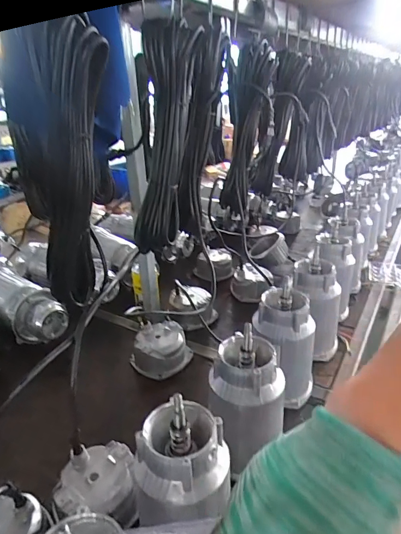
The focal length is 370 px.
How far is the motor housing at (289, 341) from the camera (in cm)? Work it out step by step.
Edge pixels: (265, 291), (309, 398)
Physical size ~ 23.5 cm
Size in pixels = sqrt((309 - 265)**2 + (398 - 291)**2) = 116 px
Depth = focal length * physical size / size in pixels = 370 * 23.5 / 116 = 75.0 cm
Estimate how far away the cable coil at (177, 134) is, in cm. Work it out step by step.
Edge pixels: (172, 17), (165, 247)
Physical size ~ 39.2 cm
Size in pixels = sqrt((172 - 165)**2 + (247 - 17)**2) = 230 px
Depth = focal length * physical size / size in pixels = 370 * 39.2 / 230 = 63.1 cm
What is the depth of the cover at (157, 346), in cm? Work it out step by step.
Edge pixels: (131, 355), (193, 355)
Physical size ~ 14.7 cm
Size in pixels = 193 - 131 = 62 px
Depth = focal length * physical size / size in pixels = 370 * 14.7 / 62 = 87.7 cm
